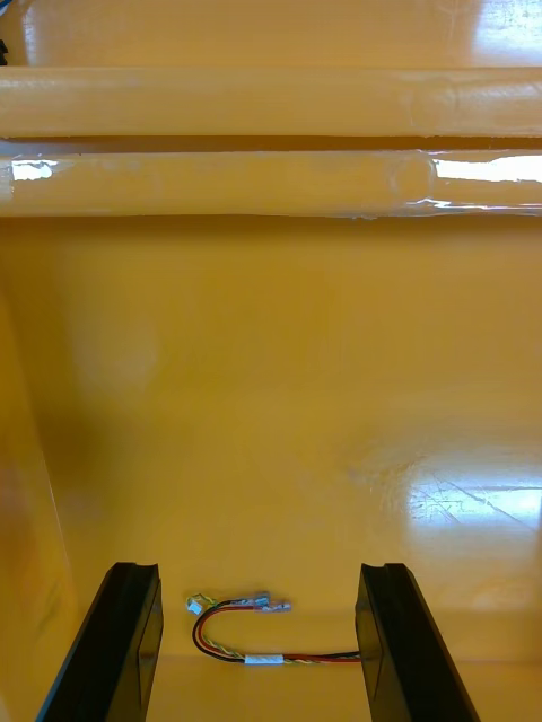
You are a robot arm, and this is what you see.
At what distance from the camera does the point at (363,56) appear (m)? No need to be exact. Answer in a sentence.
That's 0.16 m.
how much further back is the point at (447,421) compared to the point at (280,116)
Give it in m. No need to be exact. Tell me briefly.
About 0.10 m further away.
Can you see whether the point at (225,689) or the point at (430,429) is farther from the camera? Tell me briefly.
the point at (225,689)
Is the point at (466,505) nearer to the camera than the point at (269,287), or the other way round? Answer in a sentence.
The point at (269,287) is nearer the lens.
